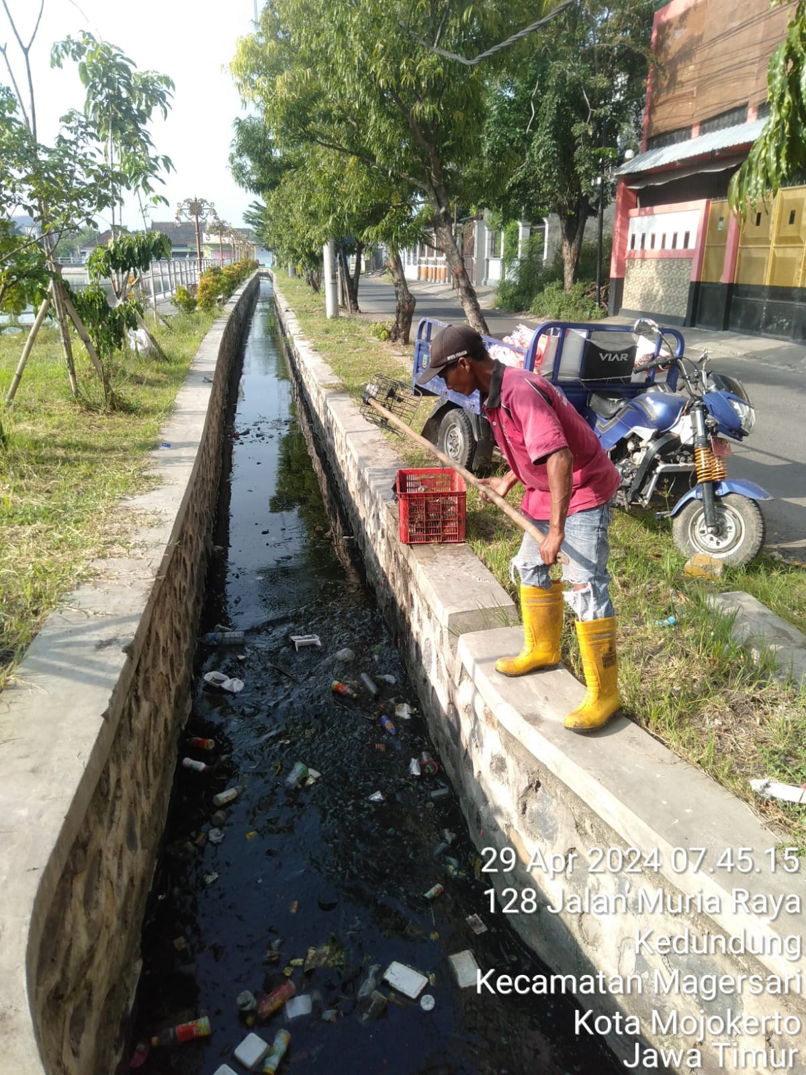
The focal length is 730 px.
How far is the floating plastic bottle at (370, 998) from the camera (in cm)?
273.6
